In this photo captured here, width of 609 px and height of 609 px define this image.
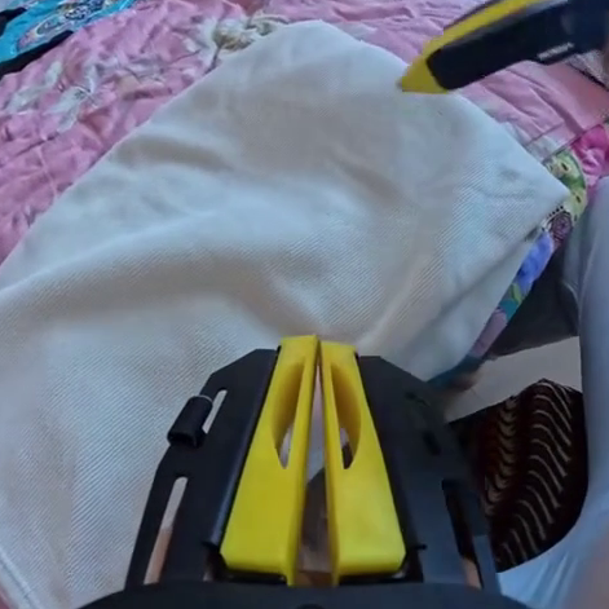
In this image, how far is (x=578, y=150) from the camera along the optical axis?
38.0cm

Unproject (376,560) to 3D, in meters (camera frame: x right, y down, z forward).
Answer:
(0.013, 0.047, 0.056)

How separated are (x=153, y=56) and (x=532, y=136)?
55.6 cm

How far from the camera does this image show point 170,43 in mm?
490

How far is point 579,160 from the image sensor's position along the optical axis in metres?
0.376

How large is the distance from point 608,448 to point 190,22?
808mm

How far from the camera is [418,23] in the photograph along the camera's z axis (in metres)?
0.479

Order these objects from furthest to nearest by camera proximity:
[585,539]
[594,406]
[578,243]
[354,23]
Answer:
[354,23], [578,243], [594,406], [585,539]

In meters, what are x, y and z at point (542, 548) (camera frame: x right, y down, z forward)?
(0.200, 0.202, 0.220)

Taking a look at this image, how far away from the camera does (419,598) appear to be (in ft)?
0.144

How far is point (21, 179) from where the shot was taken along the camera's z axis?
363mm

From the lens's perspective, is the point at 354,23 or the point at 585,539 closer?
the point at 585,539

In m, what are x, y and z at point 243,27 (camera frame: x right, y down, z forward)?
(-0.103, -0.454, 0.498)

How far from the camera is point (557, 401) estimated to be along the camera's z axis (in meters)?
0.292

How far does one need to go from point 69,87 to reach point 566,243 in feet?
2.464

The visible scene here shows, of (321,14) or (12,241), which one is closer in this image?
(12,241)

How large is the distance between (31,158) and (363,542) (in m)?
0.548

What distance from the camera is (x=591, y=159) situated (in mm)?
383

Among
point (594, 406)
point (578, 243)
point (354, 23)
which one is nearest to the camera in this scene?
point (594, 406)

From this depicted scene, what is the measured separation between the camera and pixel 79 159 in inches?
14.57

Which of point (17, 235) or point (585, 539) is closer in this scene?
point (585, 539)

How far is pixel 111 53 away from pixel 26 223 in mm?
373

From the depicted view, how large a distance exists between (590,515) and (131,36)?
2.891 ft
